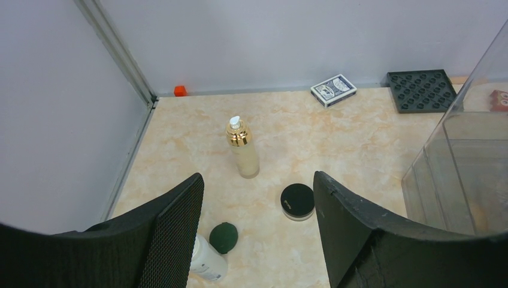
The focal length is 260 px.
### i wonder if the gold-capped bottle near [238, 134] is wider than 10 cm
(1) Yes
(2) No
2

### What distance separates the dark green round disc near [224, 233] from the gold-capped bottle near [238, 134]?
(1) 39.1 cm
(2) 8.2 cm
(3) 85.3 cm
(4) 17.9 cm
4

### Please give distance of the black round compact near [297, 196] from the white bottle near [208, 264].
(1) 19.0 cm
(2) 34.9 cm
1

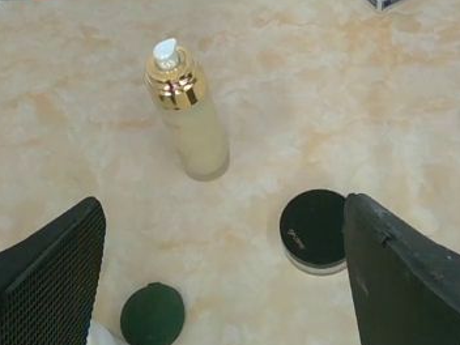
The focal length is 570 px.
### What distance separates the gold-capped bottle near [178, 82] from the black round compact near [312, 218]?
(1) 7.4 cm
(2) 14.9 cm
2

